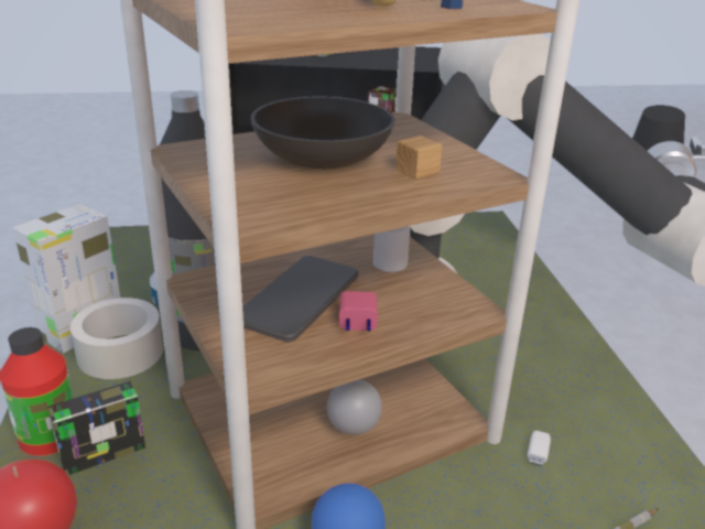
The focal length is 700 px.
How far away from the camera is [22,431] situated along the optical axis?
2.277 feet

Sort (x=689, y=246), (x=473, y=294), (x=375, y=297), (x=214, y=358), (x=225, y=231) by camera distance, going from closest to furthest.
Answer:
(x=225, y=231)
(x=214, y=358)
(x=375, y=297)
(x=473, y=294)
(x=689, y=246)

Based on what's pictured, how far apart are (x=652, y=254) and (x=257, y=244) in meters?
0.619

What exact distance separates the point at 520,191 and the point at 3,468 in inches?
19.81

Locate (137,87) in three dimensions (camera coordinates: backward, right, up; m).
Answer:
(-0.615, -0.190, 0.156)

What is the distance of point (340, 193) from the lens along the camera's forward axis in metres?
0.570

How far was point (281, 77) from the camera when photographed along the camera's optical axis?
235.0 centimetres

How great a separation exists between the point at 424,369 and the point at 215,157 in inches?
18.16

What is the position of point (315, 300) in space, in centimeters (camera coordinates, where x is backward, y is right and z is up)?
(-67.4, -3.6, -3.5)

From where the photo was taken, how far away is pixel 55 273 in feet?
2.658

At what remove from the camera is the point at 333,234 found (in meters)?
0.523

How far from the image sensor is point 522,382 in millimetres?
832

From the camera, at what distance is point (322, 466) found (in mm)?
687

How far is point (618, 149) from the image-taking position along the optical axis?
0.859m

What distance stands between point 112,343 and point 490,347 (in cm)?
46.1

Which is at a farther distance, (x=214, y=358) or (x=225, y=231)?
(x=214, y=358)

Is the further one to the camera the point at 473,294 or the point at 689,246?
the point at 689,246
